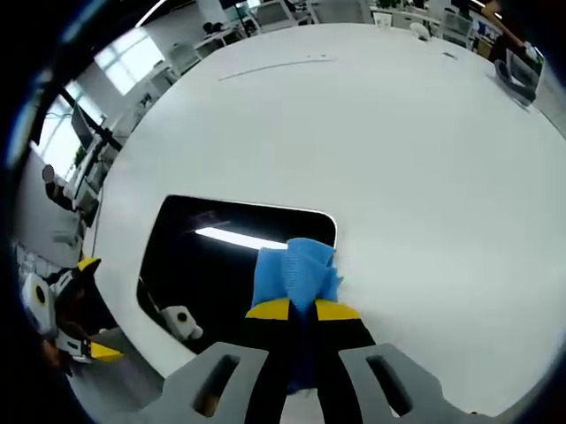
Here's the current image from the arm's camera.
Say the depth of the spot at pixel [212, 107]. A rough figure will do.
The depth is 30 centimeters.
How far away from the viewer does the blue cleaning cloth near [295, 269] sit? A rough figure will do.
Close to 11 centimeters.
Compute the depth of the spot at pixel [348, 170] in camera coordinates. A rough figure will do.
Looks like 17 centimeters.
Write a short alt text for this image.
Robot gripper holding a blue cloth above a glossy black rectangle on a white table.
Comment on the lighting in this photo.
Bright indoor lighting, with dark edges around the frame.
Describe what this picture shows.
A gripper with yellow-tipped fingers holds a crumpled blue cloth over a shiny black rectangular object on a large white table, with an office-like room in the background.
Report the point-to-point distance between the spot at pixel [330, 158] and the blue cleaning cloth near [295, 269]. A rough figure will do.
My estimate is 12 centimeters.
